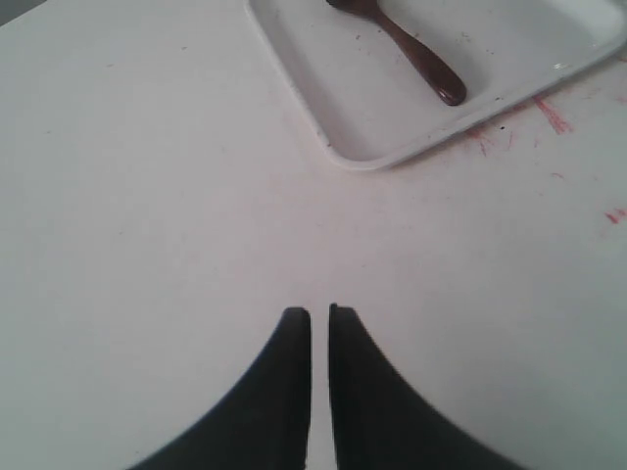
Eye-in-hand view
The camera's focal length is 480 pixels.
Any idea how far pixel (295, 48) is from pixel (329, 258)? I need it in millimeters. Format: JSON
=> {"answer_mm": 209}
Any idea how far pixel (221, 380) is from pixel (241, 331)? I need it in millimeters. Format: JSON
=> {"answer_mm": 31}
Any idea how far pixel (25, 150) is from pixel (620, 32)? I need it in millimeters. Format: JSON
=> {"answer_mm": 495}
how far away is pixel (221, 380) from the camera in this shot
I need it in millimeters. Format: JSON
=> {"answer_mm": 289}
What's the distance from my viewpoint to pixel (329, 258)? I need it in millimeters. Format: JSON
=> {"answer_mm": 317}
